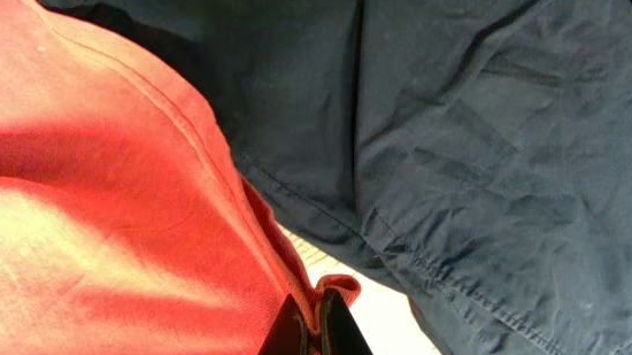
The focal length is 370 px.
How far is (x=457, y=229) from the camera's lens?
0.766ft

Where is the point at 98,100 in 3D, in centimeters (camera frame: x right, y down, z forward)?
(-10.4, -3.7, 17.6)

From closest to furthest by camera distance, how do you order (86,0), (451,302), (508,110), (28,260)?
(28,260) → (86,0) → (508,110) → (451,302)

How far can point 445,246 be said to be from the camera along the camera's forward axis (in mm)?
235

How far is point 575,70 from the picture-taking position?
0.706 ft

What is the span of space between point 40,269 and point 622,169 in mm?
322

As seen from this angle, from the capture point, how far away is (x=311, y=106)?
224mm

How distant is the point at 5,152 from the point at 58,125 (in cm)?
2.8

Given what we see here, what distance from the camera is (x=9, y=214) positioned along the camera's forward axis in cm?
16.5

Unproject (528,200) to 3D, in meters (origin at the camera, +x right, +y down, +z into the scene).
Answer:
(0.132, 0.014, 0.232)

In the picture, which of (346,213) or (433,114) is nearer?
(433,114)

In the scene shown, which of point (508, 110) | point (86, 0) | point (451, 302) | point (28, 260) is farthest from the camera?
point (451, 302)

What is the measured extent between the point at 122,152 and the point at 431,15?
0.175 m

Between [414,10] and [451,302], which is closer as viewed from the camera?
[414,10]

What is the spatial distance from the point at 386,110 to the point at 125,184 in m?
0.142

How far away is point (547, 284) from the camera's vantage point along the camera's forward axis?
0.242m

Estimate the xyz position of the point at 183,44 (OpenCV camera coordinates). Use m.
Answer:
(-0.073, -0.073, 0.205)

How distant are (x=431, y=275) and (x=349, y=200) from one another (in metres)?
0.071

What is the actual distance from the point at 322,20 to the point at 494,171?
13.6 centimetres

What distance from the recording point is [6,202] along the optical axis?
6.51 inches

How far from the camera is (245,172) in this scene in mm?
227

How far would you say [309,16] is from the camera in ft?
0.691

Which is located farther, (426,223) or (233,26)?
(426,223)
